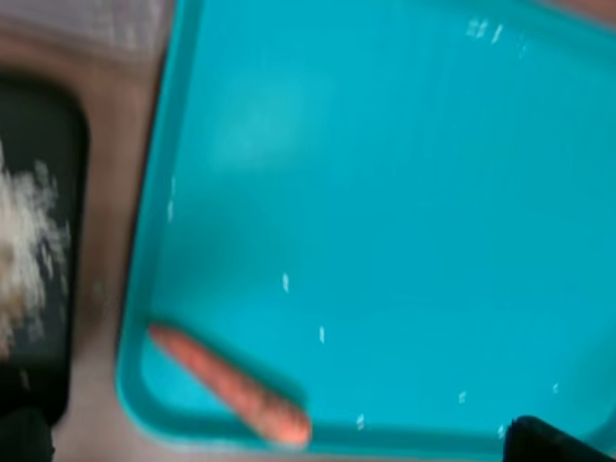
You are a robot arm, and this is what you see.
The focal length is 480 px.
Query: am i left of the teal tray at (445, 181)
Result: yes
Query: Teleop check — nudging the hand 100 millimeters forward, would it still be short of the teal tray at (445, 181)?
Result: yes
Query: What's the forward offset of the carrot at (279, 420) from the fingertips along the tool axis (mm)? Number only.
Result: 152
